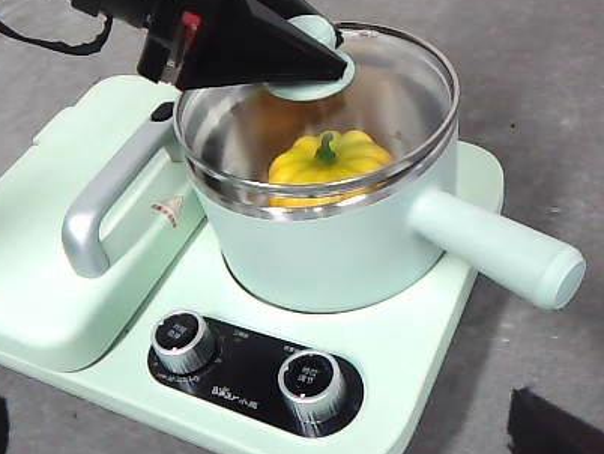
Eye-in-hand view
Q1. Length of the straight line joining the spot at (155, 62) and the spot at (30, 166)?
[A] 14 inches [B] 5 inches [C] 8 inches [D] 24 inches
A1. C

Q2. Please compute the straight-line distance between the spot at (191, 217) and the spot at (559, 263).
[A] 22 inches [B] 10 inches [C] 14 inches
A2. B

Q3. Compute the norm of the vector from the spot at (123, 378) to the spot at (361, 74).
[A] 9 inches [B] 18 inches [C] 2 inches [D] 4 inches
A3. A

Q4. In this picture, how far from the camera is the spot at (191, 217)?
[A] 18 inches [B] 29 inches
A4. A

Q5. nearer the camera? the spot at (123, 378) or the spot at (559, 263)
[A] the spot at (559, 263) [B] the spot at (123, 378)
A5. A

